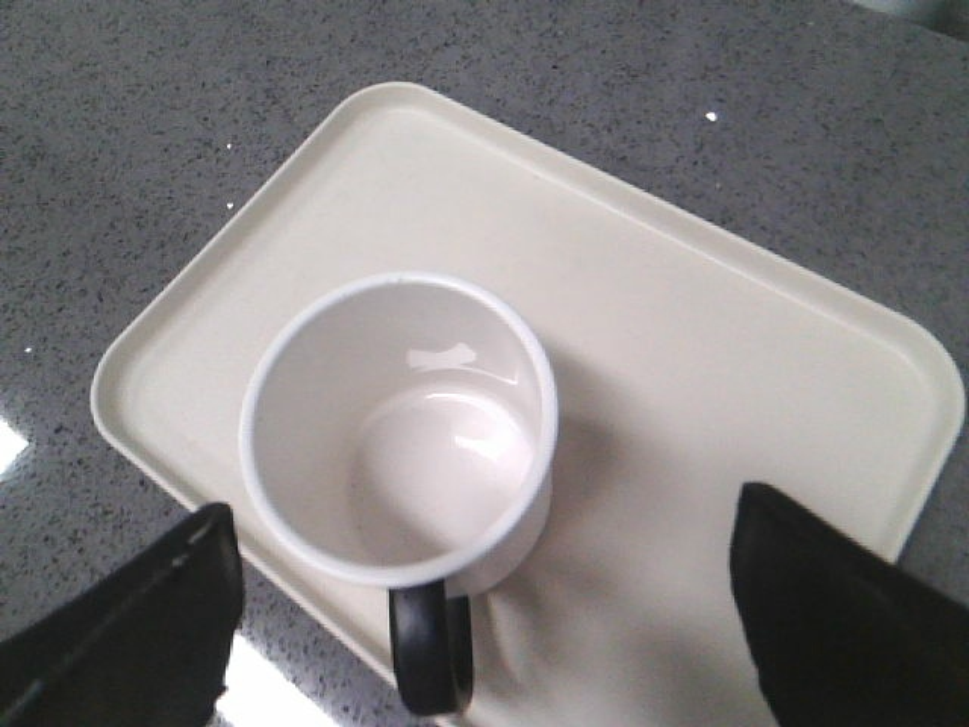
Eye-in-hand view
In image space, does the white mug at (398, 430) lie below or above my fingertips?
above
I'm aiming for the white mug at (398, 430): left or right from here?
left
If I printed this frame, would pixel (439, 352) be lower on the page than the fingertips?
no
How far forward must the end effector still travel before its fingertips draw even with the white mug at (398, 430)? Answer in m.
0.178
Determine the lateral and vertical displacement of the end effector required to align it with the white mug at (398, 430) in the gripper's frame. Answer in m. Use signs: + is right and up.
[-0.038, -0.070]
